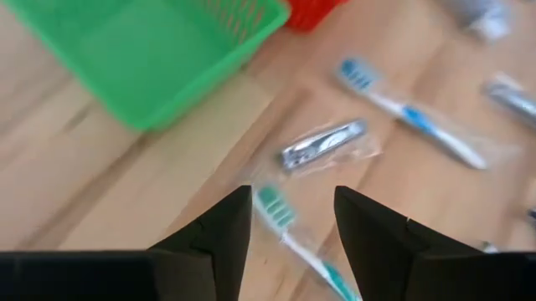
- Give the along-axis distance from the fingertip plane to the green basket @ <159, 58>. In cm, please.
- 10.5 centimetres.
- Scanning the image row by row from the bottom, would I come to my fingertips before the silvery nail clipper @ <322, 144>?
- Yes.
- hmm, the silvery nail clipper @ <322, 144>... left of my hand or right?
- Right.
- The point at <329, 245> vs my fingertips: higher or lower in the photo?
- Lower.
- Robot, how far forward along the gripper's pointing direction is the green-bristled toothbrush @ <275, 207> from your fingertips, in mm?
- 69 millimetres.
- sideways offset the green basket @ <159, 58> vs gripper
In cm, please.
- Left by 8.8 centimetres.
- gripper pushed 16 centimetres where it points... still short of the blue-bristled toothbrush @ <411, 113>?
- No.
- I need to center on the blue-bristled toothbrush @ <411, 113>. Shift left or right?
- Right.
